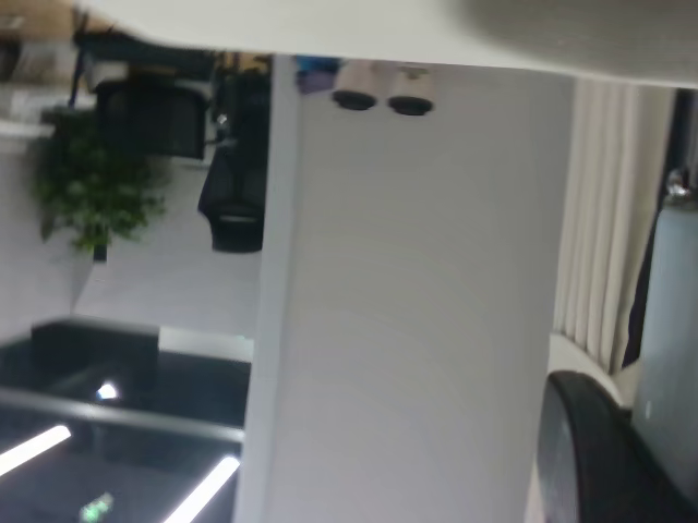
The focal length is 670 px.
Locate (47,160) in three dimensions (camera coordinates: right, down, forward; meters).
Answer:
(-1.772, -0.626, 3.871)

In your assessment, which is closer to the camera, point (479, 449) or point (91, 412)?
point (479, 449)

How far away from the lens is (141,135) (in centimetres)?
323.9

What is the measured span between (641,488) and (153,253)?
158.55 inches

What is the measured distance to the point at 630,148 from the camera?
856 millimetres

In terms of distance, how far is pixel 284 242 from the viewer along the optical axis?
1.49 meters

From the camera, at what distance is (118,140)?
326.1 centimetres

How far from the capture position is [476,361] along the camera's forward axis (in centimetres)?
143.3

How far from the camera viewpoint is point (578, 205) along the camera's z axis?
3.449 feet

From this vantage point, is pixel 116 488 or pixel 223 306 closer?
pixel 116 488

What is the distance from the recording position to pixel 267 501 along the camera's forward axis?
159.1 cm

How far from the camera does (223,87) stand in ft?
10.21

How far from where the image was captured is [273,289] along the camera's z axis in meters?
1.51

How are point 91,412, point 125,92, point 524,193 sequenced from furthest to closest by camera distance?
point 91,412 → point 125,92 → point 524,193

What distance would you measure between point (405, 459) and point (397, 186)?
610mm

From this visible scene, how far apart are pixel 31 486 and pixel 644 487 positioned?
142.69 inches

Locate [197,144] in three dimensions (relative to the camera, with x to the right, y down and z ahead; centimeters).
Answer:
(-75.6, -59.9, 320.1)

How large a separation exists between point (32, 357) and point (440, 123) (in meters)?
3.51

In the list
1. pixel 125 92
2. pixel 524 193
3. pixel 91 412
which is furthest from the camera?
pixel 91 412

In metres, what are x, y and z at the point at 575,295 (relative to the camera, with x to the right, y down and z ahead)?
(0.367, 0.044, 1.127)

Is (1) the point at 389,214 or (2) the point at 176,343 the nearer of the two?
(1) the point at 389,214

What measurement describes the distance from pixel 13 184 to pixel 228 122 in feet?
5.14

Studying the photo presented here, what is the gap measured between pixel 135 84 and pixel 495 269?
7.931 ft
